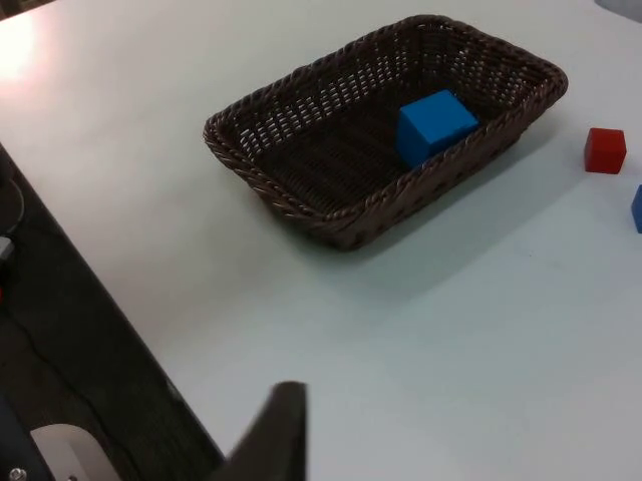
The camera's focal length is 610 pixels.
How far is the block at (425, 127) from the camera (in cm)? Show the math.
Real span ~ 6.8 cm
Opposite edges: (396, 146), (461, 104)
Apparent span = sqrt((461 - 396)**2 + (146 - 104)**2) = 77 px
Depth = focal length * real span / apparent span = 610 * 6.8 / 77 = 53.9 cm
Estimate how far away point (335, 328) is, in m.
0.463
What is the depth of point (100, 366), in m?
1.383
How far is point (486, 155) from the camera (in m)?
0.535
